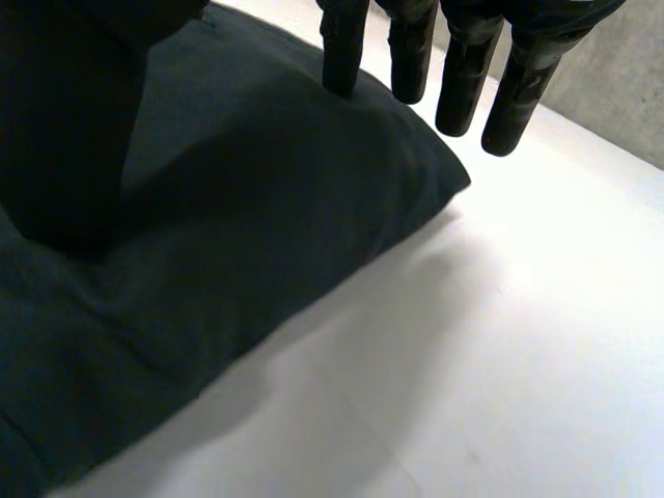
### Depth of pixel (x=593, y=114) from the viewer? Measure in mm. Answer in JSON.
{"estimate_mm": 524}

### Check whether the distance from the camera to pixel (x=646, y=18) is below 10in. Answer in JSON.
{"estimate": false}

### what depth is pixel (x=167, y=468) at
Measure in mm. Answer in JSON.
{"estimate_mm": 109}

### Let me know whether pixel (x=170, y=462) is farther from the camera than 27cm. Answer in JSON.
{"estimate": false}

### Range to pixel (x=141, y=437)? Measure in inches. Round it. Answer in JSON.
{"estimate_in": 4}

